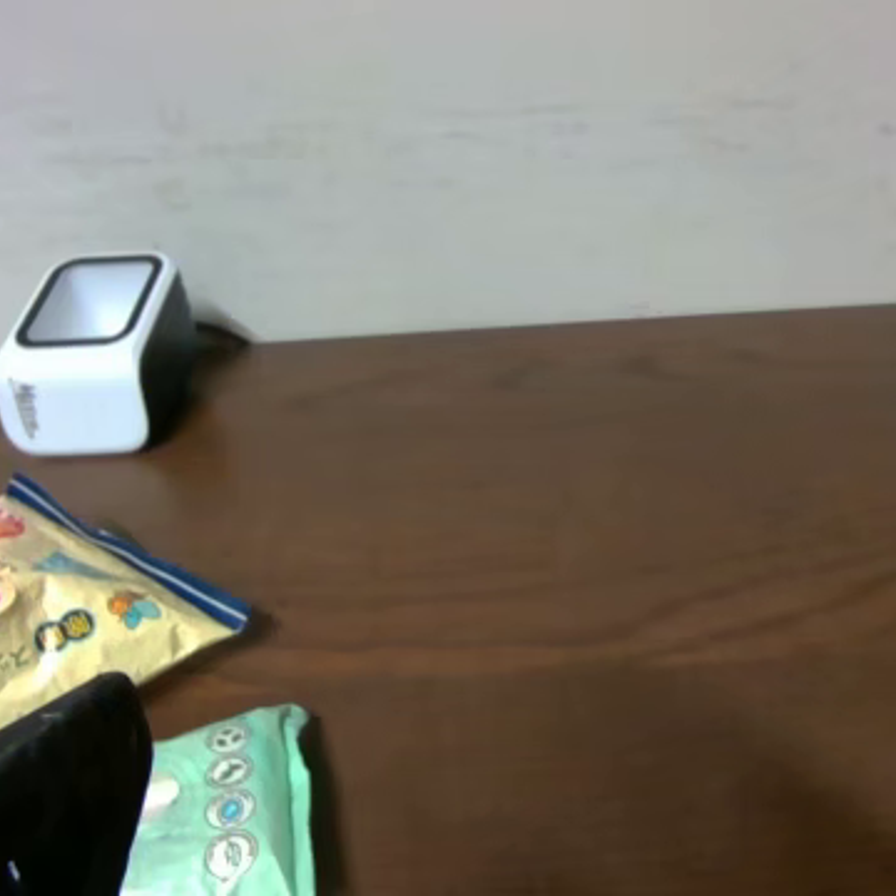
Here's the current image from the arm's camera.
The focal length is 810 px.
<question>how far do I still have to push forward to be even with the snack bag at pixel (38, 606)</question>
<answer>About 0.162 m.</answer>
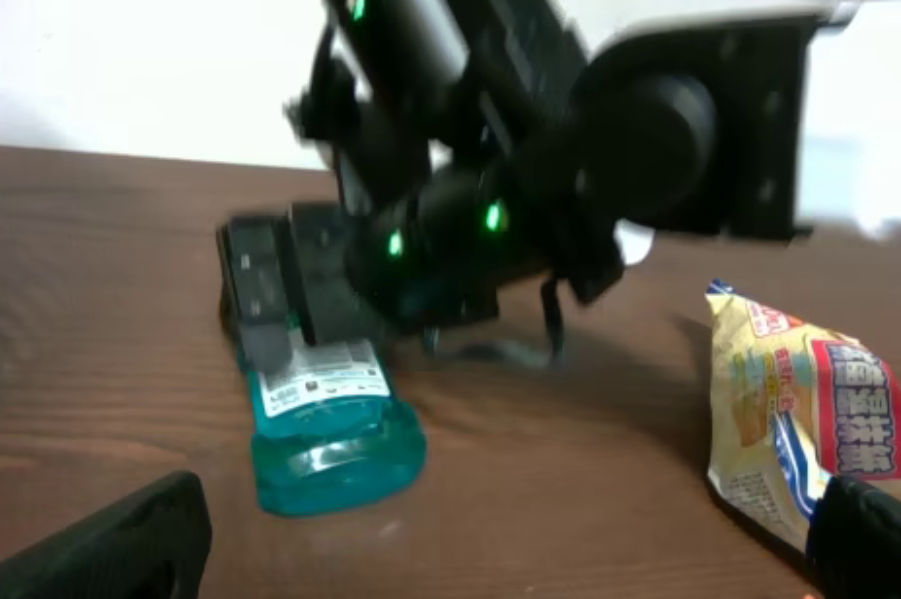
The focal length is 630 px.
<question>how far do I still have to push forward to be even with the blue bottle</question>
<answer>About 0.144 m.</answer>
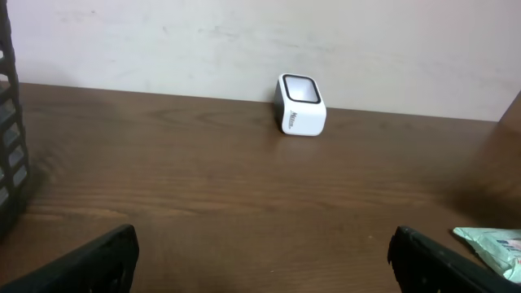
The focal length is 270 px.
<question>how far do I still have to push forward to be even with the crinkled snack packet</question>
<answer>About 0.173 m.</answer>
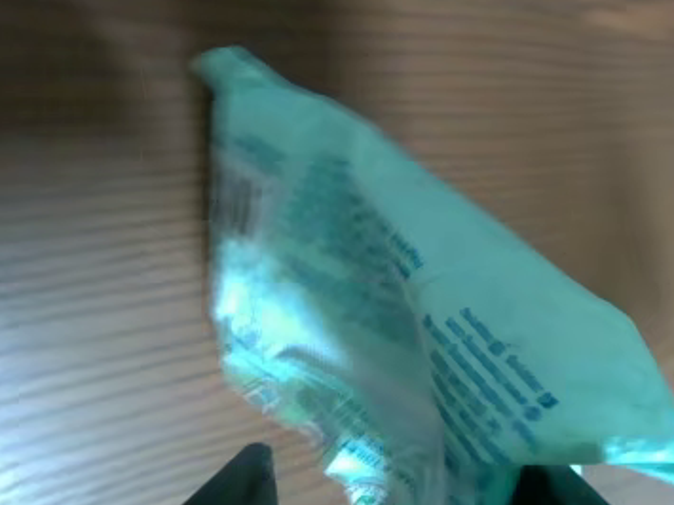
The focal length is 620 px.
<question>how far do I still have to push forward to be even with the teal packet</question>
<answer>About 0.011 m.</answer>
